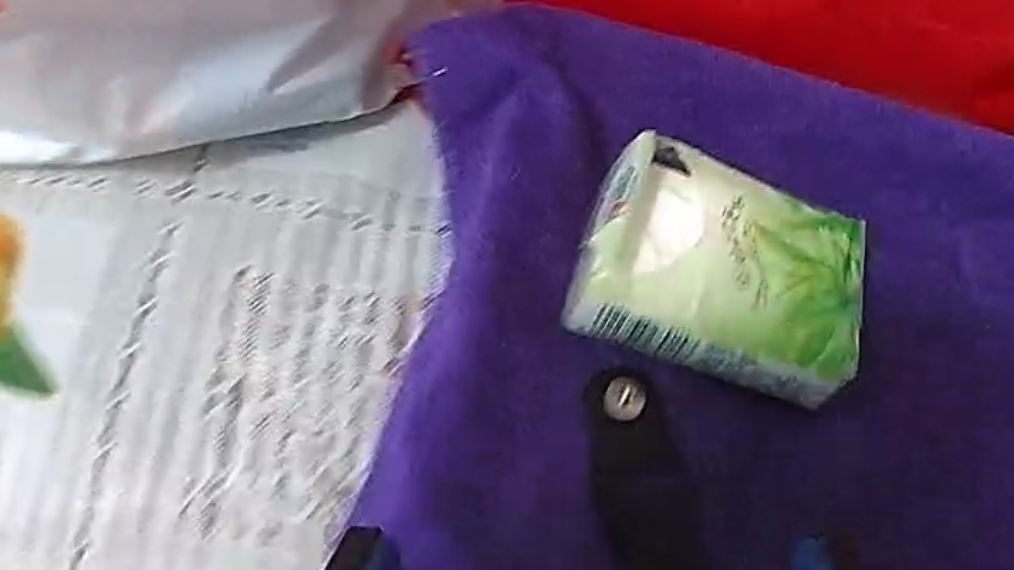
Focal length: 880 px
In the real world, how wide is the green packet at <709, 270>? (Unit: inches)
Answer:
3.0 inches
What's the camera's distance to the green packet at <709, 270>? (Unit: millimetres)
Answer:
217 millimetres
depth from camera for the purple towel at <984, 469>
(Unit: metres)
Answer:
0.236 metres
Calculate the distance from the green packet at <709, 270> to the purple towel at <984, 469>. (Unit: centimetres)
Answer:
10.4 centimetres
